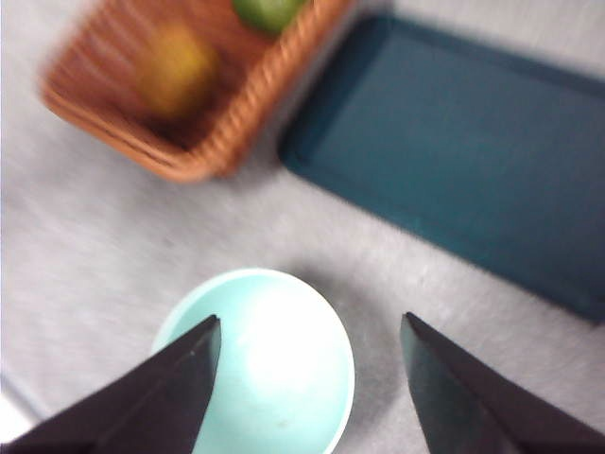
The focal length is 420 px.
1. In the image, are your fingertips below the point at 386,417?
No.
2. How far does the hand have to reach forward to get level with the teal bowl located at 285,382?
Roughly 12.4 cm ahead of the tips.
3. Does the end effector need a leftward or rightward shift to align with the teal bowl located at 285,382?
left
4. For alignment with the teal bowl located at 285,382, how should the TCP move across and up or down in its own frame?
You'd move 1.7 cm to the left and 12.9 cm down.
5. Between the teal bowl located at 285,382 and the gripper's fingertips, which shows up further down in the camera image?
The teal bowl located at 285,382 is further down in the camera image.
